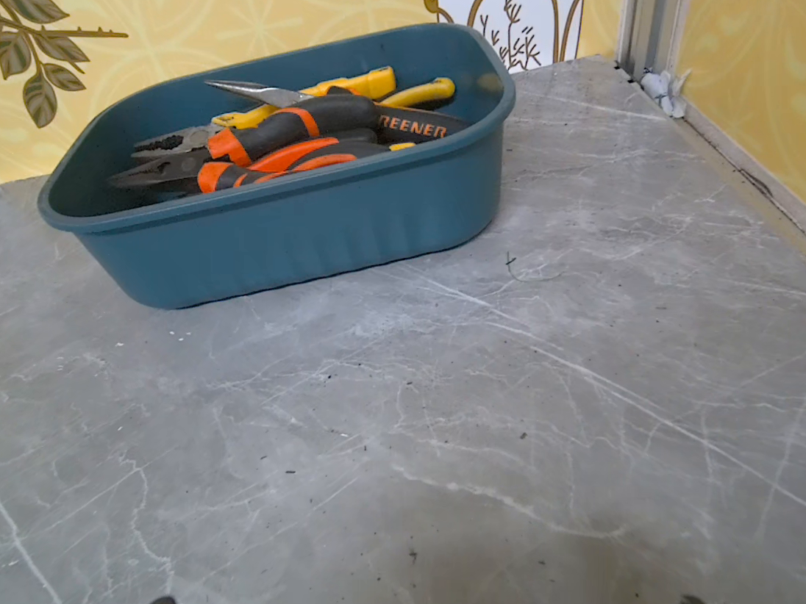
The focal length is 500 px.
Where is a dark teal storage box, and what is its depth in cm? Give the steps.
Location: (396, 205)
Opposite edges: (48, 222), (503, 120)
Span in pixels = sqrt((503 - 48)**2 + (222 - 120)**2) = 466 px
Physical span ~ 21.9 cm
Depth = focal length * physical span / span in pixels = 500 * 21.9 / 466 = 23.5 cm
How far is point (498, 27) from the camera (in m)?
0.440
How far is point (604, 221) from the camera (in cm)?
28.1
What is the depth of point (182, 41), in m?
0.419
